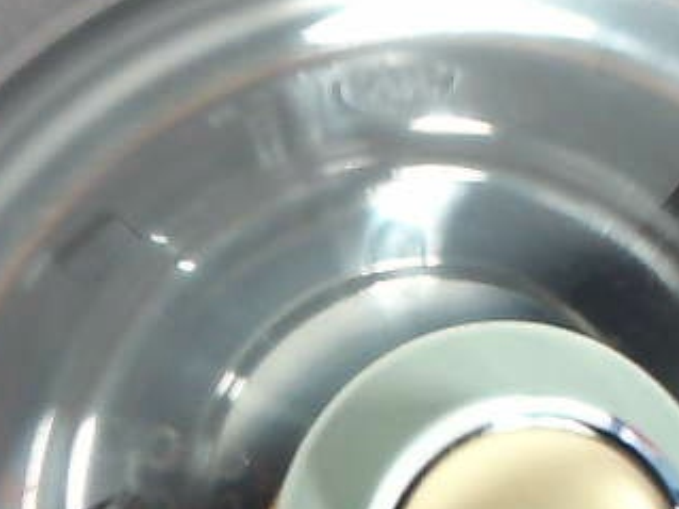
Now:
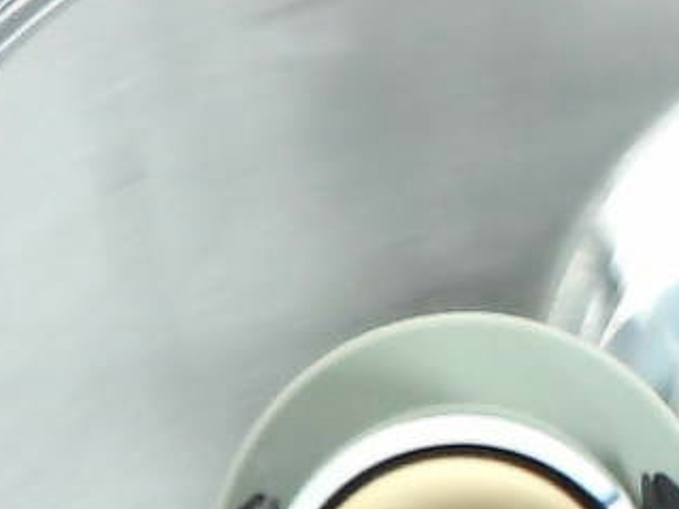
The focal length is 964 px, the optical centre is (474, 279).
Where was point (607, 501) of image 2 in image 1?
moved
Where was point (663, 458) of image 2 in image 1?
moved
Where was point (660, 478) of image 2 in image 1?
on the gripper
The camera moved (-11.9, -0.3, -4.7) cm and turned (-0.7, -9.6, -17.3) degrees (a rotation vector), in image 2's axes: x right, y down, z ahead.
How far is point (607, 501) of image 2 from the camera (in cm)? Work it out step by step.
Same point in image 1: it moved, so can't triangulate
Estimated depth ≈ 10.3 cm
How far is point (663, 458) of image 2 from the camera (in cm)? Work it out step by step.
Same point in image 1: it moved, so can't triangulate
Estimated depth ≈ 12.8 cm
